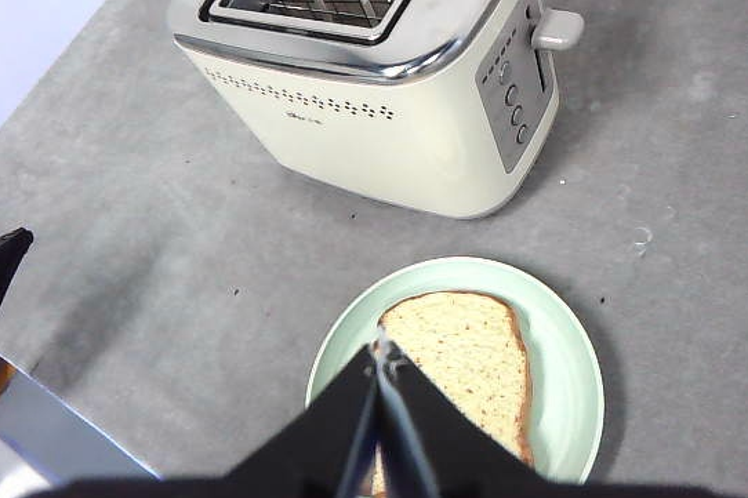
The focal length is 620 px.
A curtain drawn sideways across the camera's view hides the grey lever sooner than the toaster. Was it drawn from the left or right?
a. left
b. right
b. right
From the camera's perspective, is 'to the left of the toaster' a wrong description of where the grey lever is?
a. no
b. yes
b. yes
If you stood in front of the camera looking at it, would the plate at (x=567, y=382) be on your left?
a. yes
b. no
a. yes
